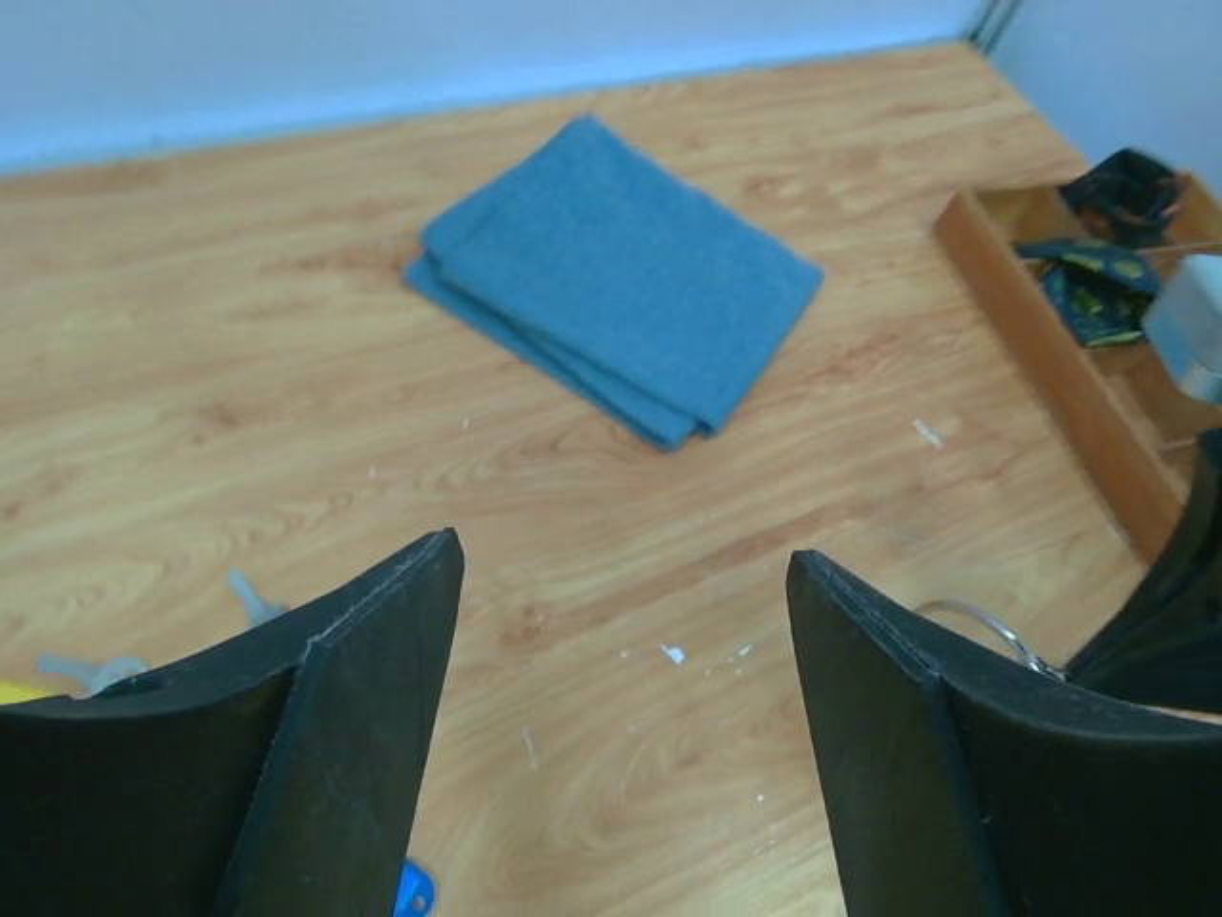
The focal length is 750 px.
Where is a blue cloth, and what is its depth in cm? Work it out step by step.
Position in the image: (592, 262)
Edges: (482, 188), (758, 373)
Apparent size = sqrt((758 - 482)**2 + (373 - 188)**2) = 332 px
Actual size ~ 24.2 cm
Distance from the camera = focal length * actual size / apparent size = 750 * 24.2 / 332 = 54.7 cm
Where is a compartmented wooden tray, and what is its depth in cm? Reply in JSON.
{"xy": [1131, 425], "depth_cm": 50.4}
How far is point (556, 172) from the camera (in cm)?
56.3
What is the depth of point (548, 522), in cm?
44.9
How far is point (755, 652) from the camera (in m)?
0.430
